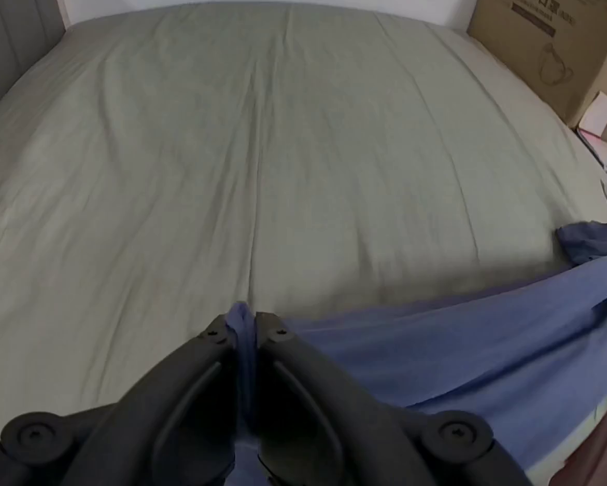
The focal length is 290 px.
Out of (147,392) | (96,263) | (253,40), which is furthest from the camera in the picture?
(253,40)

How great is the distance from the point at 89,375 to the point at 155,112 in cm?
34.0

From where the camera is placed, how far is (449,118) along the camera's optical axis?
0.450 meters

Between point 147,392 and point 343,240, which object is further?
point 343,240

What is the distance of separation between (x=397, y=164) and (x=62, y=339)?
41.2 centimetres

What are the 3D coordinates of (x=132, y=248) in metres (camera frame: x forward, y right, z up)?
(0.245, -0.159, -0.009)

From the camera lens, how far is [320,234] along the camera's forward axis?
288 millimetres

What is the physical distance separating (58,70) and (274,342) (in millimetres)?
694

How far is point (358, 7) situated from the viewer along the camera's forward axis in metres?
0.782

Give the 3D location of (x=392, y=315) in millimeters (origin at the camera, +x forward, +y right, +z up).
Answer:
(255, 80, -65)

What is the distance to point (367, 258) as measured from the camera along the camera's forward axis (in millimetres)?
285

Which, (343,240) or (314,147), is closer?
(343,240)

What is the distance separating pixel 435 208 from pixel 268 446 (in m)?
0.313

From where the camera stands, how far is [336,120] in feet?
1.272

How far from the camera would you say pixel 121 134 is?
0.315 meters

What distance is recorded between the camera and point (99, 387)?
180 mm

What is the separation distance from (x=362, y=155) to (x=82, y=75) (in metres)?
0.528

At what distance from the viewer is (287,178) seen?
0.318 meters

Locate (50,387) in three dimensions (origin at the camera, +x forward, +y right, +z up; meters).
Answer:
(0.166, -0.198, -0.134)

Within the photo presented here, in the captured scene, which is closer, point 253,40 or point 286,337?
point 286,337

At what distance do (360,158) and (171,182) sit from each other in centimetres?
22.7

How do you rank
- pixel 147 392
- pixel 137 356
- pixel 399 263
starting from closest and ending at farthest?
pixel 147 392
pixel 137 356
pixel 399 263

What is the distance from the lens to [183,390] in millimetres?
67
